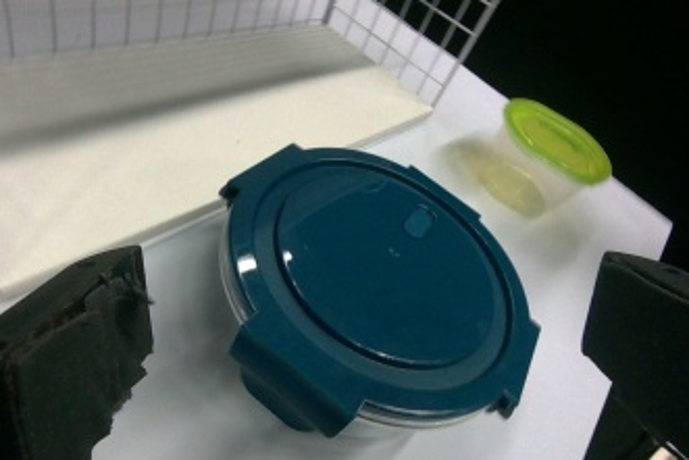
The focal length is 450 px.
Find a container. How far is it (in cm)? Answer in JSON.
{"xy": [550, 161], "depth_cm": 35.0}
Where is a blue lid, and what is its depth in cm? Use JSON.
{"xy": [388, 336], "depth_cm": 17.4}
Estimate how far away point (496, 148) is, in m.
0.390
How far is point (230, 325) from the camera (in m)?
0.232
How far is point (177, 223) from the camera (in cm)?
25.5
